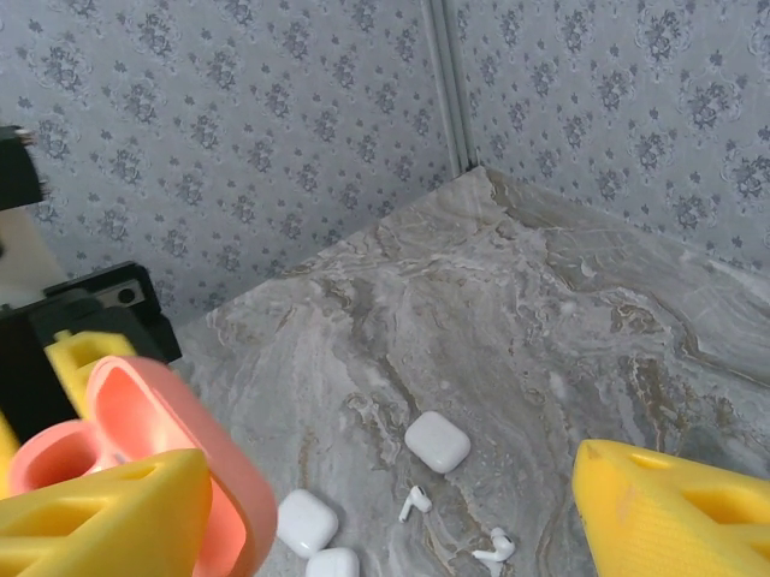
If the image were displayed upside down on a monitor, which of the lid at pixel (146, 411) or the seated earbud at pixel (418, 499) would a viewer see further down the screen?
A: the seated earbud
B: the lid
B: the lid
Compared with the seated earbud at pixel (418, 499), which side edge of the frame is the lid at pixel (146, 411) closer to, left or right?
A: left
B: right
A: left
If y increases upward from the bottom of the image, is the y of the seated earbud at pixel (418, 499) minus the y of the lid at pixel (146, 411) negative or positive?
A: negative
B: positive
A: negative
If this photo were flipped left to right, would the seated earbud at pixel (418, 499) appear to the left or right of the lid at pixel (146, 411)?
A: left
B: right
A: left
